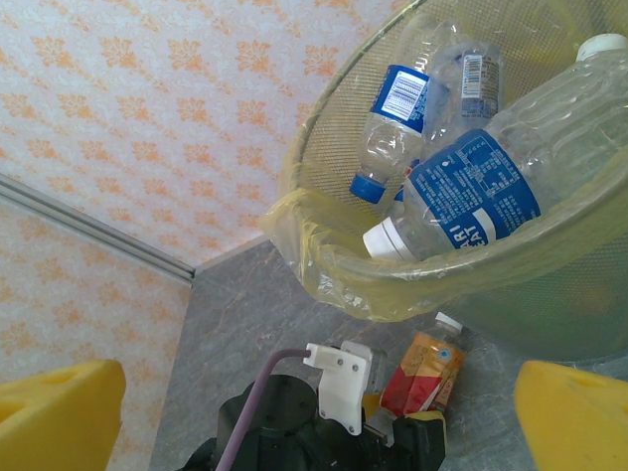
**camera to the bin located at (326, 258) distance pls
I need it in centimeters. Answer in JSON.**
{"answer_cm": 24.8}

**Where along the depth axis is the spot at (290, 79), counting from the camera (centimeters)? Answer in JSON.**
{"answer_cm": 56.4}

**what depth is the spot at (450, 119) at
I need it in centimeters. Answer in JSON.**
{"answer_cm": 26.4}

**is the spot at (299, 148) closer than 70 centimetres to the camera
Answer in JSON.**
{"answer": true}

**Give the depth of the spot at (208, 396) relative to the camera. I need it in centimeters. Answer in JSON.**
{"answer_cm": 71.4}

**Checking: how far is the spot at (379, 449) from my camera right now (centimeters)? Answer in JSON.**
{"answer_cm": 33.8}

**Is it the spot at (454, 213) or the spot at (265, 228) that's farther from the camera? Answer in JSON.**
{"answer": "spot at (265, 228)"}

